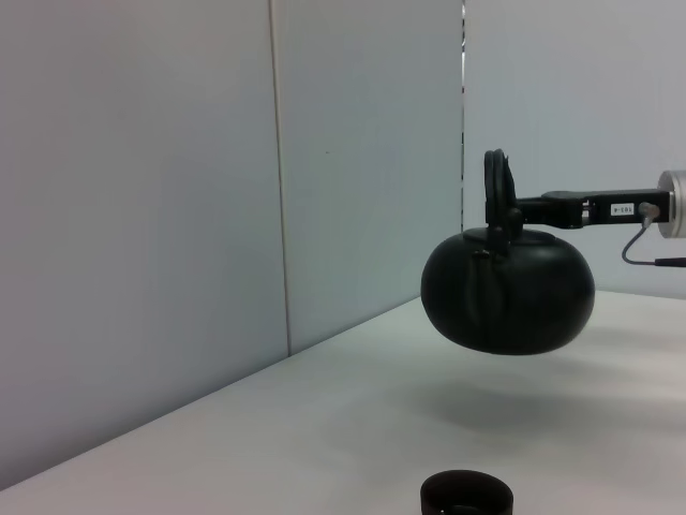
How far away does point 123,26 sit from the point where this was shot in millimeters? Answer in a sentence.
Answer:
The camera sees point 123,26 at a depth of 500 mm.
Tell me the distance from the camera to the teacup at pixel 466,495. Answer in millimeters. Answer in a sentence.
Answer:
The depth of the teacup at pixel 466,495 is 390 mm.
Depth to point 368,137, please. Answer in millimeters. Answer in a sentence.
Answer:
Point 368,137 has a depth from the camera of 772 mm.
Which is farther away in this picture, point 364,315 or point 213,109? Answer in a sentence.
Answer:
Of point 364,315 and point 213,109, the more remote from the camera is point 364,315.
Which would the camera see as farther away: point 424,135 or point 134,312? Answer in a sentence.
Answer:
Between point 424,135 and point 134,312, the more distant from the lens is point 424,135.
